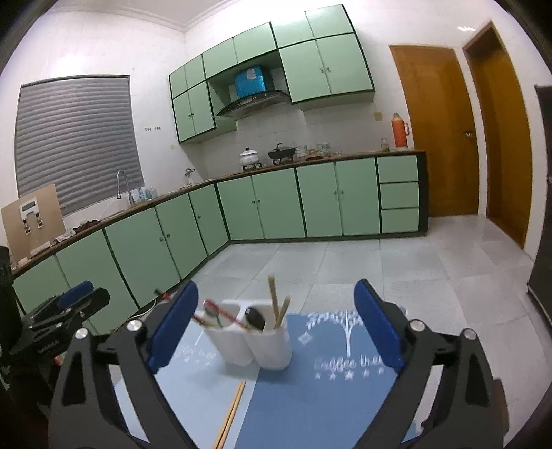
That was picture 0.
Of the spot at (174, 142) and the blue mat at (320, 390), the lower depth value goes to the blue mat at (320, 390).
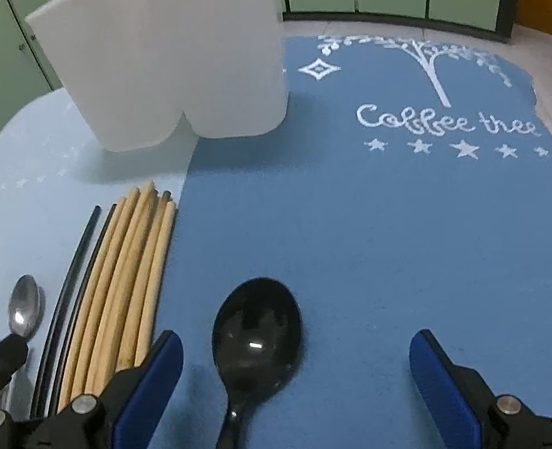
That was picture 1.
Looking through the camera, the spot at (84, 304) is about 0.15 m away.
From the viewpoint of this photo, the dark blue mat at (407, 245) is 0.15 m away.
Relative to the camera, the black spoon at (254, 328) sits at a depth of 0.12 m.
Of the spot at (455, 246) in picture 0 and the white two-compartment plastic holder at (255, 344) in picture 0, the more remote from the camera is the spot at (455, 246) in picture 0.
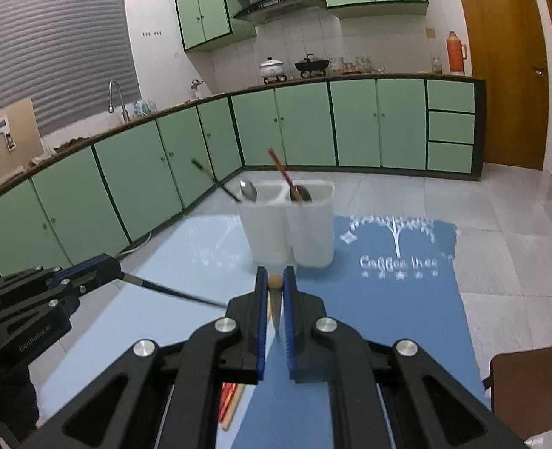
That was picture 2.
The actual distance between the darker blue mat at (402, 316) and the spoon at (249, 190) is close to 0.31 m.
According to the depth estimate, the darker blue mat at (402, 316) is 0.30 m from the camera.
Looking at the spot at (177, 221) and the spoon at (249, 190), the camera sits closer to the spoon at (249, 190).
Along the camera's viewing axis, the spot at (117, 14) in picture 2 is 1.40 m out.
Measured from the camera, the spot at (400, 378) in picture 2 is 0.06 m away.
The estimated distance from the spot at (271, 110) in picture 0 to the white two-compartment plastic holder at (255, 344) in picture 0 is 2.50 m.
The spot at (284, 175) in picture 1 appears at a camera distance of 0.19 m.
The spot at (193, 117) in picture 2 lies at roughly 1.84 m from the camera.
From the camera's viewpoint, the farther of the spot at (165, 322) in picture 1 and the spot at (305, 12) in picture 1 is the spot at (305, 12) in picture 1.
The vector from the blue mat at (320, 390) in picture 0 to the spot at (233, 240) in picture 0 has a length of 2.30 m.
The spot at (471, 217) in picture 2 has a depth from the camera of 1.22 m.
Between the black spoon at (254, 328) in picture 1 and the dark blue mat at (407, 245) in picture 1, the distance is 0.08 m.
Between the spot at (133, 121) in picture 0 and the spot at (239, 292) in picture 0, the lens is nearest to the spot at (239, 292) in picture 0.
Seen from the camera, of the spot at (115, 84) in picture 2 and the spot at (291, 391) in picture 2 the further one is the spot at (115, 84) in picture 2.
